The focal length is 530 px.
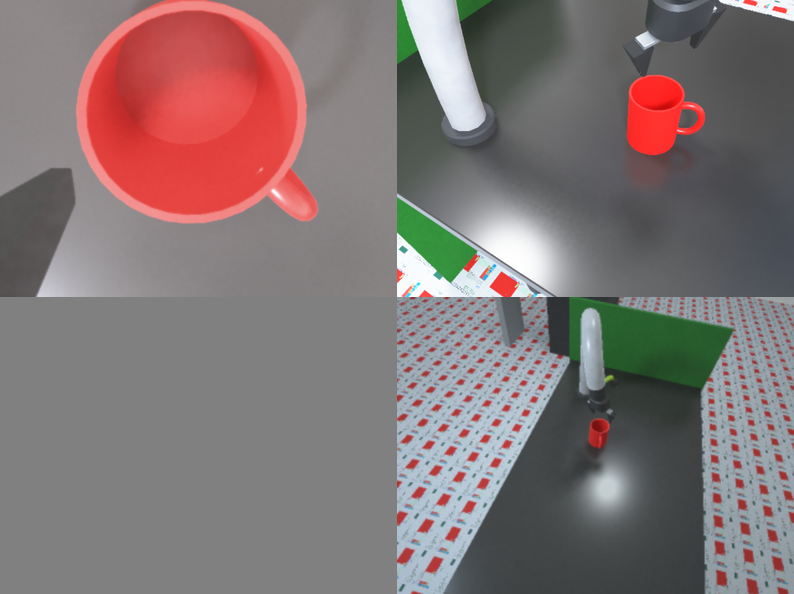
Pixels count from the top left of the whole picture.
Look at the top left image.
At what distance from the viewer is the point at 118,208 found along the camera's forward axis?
29.5cm

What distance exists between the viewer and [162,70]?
271 mm

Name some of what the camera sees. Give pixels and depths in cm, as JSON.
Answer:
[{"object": "mug", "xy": [194, 114], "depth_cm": 27.8}]

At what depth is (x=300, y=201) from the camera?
0.210 m

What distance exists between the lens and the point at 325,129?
0.288 m

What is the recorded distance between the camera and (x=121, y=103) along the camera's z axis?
10.79 inches

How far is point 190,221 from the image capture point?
196mm
